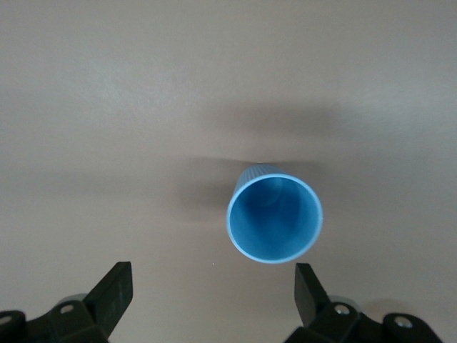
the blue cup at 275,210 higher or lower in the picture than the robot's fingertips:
higher
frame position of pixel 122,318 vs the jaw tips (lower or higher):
lower
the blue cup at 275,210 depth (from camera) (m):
0.32
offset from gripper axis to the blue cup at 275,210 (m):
right by 0.06, up by 0.01
